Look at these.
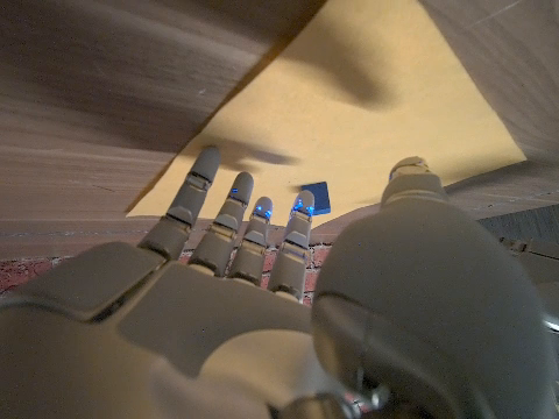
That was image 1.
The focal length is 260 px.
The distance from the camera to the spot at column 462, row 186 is 15.0 inches.
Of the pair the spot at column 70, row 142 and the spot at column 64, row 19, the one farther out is the spot at column 70, row 142.
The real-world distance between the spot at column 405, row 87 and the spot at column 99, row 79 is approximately 5.8 inches.
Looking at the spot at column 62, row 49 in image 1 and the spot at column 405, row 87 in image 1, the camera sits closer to the spot at column 62, row 49 in image 1.
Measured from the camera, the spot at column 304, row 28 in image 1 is 3.9 inches away.
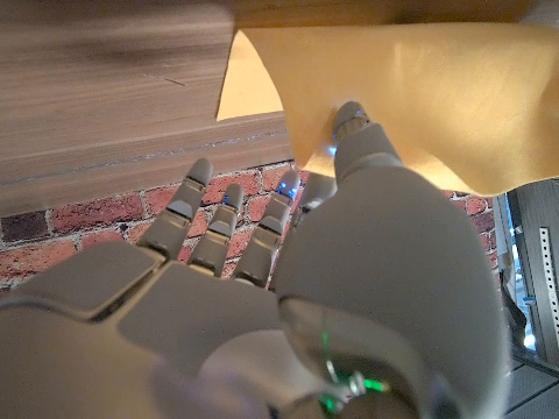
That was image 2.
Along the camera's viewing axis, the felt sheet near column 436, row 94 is 6.9 inches out.
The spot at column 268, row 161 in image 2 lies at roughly 25.9 inches from the camera.
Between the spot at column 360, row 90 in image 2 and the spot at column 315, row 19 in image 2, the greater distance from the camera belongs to the spot at column 315, row 19 in image 2.
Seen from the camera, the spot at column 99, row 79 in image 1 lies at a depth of 4.4 inches.
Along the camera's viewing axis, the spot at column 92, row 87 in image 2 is 7.6 inches out.
